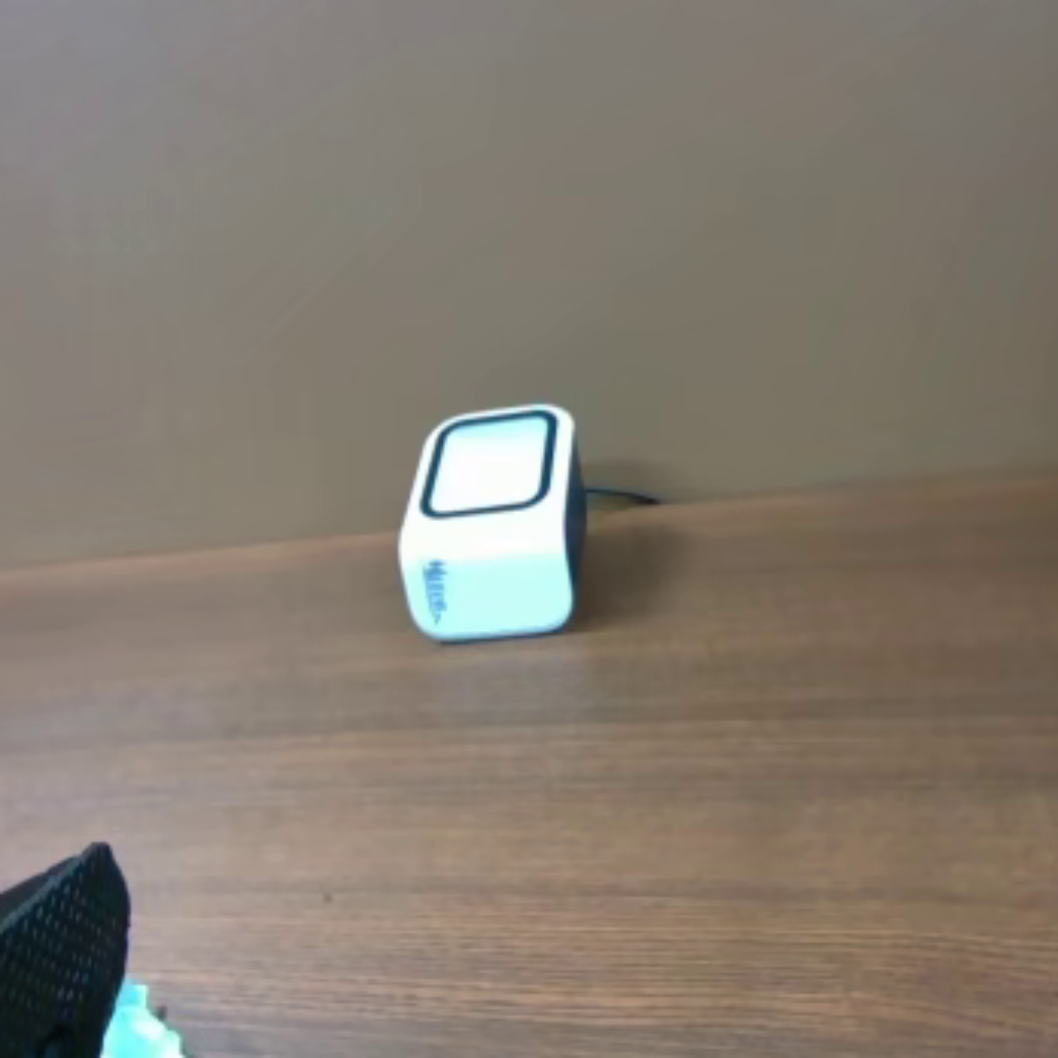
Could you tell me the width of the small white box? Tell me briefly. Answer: It measures about 9.4 cm.
